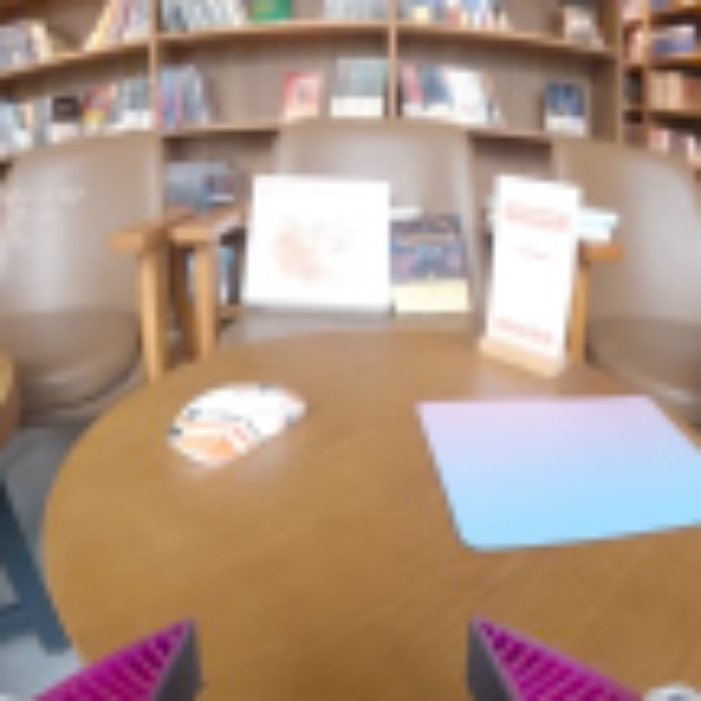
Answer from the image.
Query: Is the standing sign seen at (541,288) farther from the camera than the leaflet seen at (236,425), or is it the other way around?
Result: the standing sign
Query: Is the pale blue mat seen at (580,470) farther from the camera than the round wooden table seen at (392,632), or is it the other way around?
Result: the pale blue mat
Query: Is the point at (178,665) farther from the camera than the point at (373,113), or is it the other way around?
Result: the point at (373,113)
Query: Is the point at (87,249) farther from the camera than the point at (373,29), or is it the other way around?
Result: the point at (373,29)
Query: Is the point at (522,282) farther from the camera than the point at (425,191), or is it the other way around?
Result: the point at (425,191)
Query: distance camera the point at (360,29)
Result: 1805 mm
